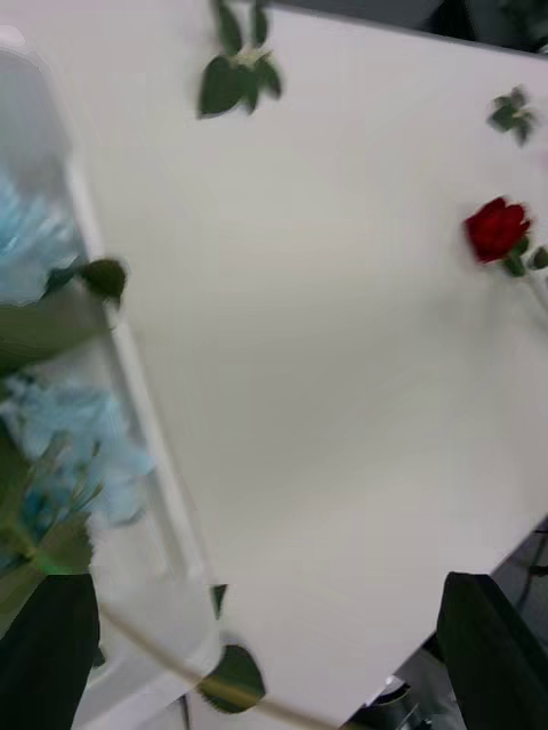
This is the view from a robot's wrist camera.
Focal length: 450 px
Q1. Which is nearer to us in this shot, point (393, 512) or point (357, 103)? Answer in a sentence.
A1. Point (393, 512) is closer to the camera.

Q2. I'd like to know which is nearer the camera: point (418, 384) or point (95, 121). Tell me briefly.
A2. Point (95, 121), it seems.

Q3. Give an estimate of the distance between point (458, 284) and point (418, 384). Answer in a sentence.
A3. My estimate is 0.176 metres.

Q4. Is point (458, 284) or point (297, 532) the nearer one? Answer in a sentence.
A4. That's point (297, 532).

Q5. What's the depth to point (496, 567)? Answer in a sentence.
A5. It's 0.550 metres away.

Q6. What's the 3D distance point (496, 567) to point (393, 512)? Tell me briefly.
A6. Estimated: 0.191 metres.

